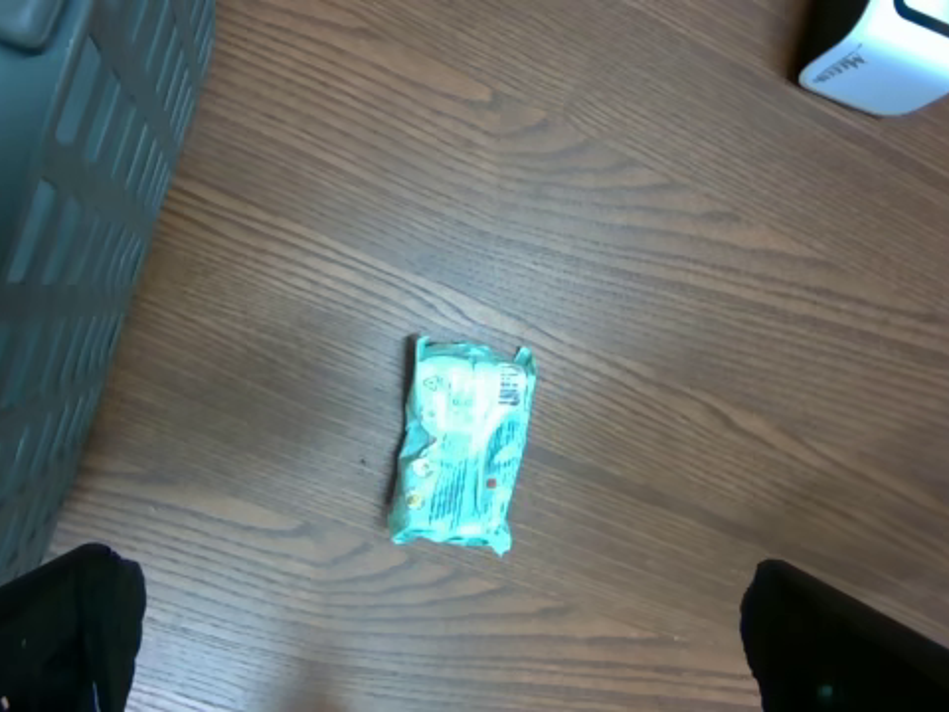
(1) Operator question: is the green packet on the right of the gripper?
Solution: Yes
